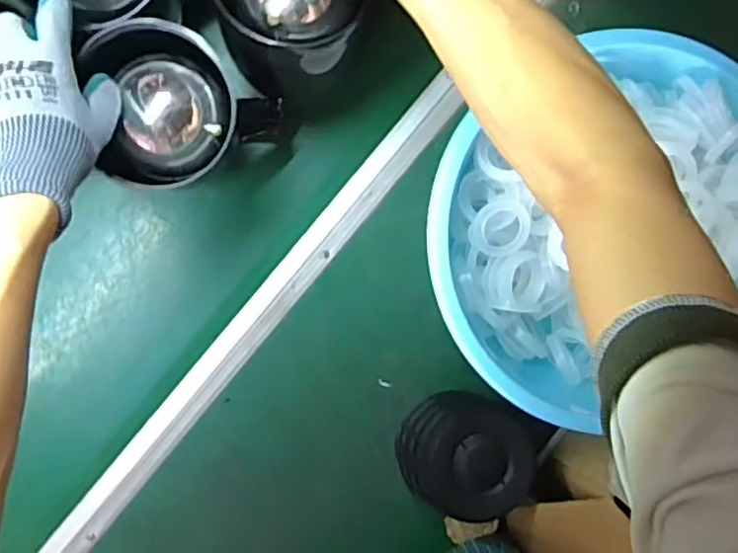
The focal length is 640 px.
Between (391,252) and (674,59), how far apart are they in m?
0.332

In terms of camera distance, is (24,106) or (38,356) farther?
(38,356)

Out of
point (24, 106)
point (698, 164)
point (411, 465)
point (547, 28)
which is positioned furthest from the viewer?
point (411, 465)

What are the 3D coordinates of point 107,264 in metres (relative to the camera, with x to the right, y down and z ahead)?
(-0.279, -0.013, 0.678)

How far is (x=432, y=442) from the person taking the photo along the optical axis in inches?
25.07

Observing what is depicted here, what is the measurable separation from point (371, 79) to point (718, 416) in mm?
521

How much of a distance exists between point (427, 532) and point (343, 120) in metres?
0.464

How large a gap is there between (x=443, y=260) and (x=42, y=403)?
45.6cm

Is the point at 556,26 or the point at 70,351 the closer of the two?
the point at 556,26

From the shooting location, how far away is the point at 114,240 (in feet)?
2.215

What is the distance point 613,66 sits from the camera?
0.639 m

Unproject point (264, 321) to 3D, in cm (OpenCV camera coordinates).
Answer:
(-11.5, 4.9, 70.0)

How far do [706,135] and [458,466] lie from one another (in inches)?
15.40

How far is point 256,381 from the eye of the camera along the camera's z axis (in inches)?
27.43

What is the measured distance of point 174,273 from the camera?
0.708 meters

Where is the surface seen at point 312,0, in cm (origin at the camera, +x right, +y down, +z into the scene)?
(-4.7, -23.2, 53.4)

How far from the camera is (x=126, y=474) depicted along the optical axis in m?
0.693

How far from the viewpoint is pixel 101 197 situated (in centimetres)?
66.5

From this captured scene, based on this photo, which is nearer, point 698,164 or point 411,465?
point 698,164

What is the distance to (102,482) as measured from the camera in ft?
2.277

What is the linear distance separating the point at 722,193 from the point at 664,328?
0.420 meters

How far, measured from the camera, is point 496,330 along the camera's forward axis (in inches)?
25.43

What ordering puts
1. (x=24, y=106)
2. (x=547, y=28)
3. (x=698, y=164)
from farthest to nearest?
(x=698, y=164)
(x=24, y=106)
(x=547, y=28)
